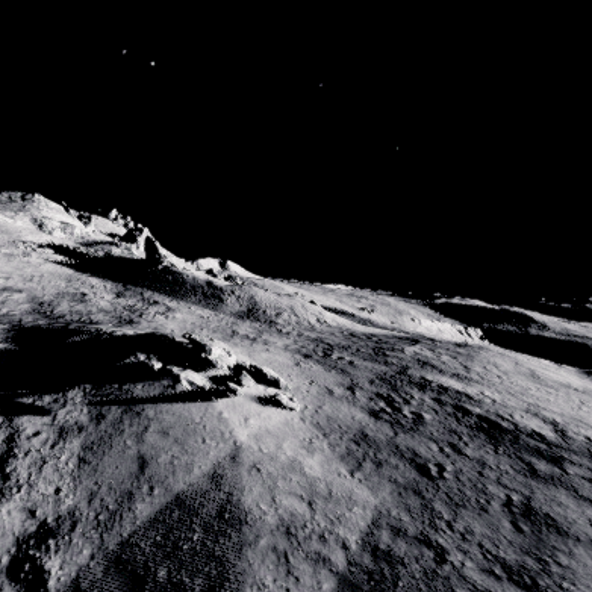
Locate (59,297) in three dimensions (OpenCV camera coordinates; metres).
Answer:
(-18.06, 0.24, 35.15)

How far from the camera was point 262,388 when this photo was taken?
1793 centimetres

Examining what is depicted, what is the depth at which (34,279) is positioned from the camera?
39.0 m

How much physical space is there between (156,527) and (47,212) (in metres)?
64.2

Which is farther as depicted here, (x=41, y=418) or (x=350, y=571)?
(x=41, y=418)

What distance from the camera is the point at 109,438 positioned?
1226cm

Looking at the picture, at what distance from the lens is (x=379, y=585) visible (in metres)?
8.88

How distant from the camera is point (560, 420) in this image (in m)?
20.8

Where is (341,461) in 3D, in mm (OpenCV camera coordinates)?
(1204, 4672, 13524)

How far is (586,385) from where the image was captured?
32.8 meters

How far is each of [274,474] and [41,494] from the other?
5.40 m

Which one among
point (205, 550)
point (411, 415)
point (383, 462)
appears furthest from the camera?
point (411, 415)

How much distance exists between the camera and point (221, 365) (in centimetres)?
1661

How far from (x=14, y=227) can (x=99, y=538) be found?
5685 cm

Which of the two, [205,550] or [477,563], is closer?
[205,550]

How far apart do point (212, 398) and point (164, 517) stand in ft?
18.4

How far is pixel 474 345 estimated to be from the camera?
125ft

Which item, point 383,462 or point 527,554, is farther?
point 383,462

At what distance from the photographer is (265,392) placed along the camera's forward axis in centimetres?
1742

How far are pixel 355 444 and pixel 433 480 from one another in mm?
2512

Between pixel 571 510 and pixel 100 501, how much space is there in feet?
37.2

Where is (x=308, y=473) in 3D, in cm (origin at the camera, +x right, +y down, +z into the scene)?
(26, 459, 1229)

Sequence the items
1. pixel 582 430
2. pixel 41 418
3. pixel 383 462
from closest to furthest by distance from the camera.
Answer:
pixel 41 418 → pixel 383 462 → pixel 582 430
